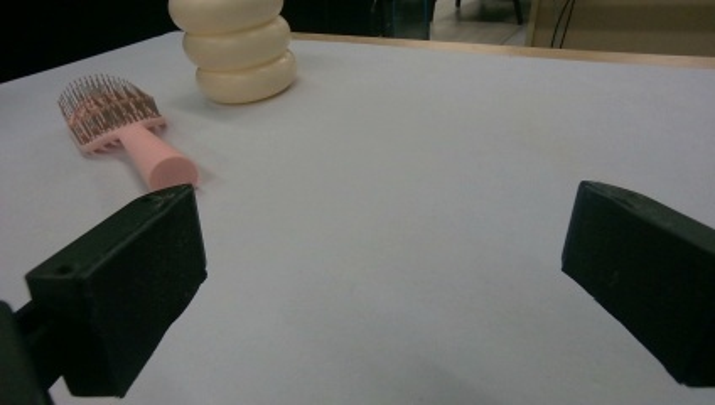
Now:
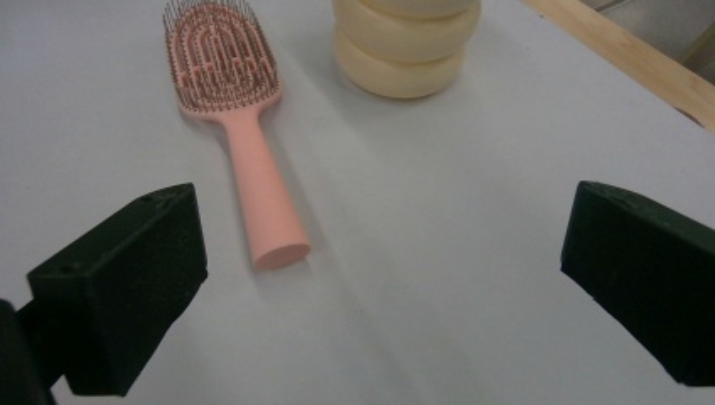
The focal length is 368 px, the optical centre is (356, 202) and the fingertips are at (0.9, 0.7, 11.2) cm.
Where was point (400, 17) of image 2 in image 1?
[231, 32]
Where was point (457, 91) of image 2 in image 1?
[302, 86]
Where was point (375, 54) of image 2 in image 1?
[225, 69]
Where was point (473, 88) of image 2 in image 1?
[314, 82]
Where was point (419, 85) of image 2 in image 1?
[267, 81]
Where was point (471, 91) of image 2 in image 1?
[313, 84]
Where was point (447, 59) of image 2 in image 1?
[281, 57]
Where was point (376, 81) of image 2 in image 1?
[236, 90]
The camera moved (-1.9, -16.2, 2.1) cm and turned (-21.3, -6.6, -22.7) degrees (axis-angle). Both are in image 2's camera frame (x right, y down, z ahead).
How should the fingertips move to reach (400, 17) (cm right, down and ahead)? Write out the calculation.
In image 1: (231, 32)
Lens distortion: small
Corrected for the turn = (231, 32) rotated by (21.3, 6.6, 22.7) degrees = (372, -212)
Parallax in y = -212 - 17 = -229 px
Pixels from centre = -212 - 202 = -414 px
Depth = (focal length * move down - pixels from centre * move ahead) / parallax = (368 * (-16.2) - (-414) * 2.1) / (-229) = (-5961.6 - (-869.4)) / (-229) = -5092.2 / (-229) = 22.2 cm
Right of the camera = (x - centre x) * depth / focal length = (400 - 356) * 22.2 / 368 = 2.7 cm
Down from the camera = (y - centre y) * depth / focal length = (17 - 202) * 22.2 / 368 = -11.2 cm
Offset = (right, down, depth) - fingertips = (2.7, -11.2, 22.2) - (0.9, 0.7, 11.2) = (1.8, -11.9, 11.0) cm
Between the fingers? no
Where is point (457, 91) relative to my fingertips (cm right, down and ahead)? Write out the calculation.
In image 1: (302, 86)
Lens distortion: small
Corrected for the turn = (302, 86) rotated by (21.3, 6.6, 22.7) degrees = (428, -96)
Parallax in y = -96 - 91 = -187 px
Pixels from centre = -96 - 202 = -298 px
Depth = (focal length * move down - pixels from centre * move ahead) / parallax = (368 * (-16.2) - (-298) * 2.1) / (-187) = (-5961.6 - (-625.8)) / (-187) = -5335.8 / (-187) = 28.5 cm
Right of the camera = (x - centre x) * depth / focal length = (457 - 356) * 28.5 / 368 = 7.8 cm
Down from the camera = (y - centre y) * depth / focal length = (91 - 202) * 28.5 / 368 = -8.6 cm
Offset = (right, down, depth) - fingertips = (7.8, -8.6, 28.5) - (0.9, 0.7, 11.2) = (6.9, -9.3, 17.3) cm
Between the fingers? no
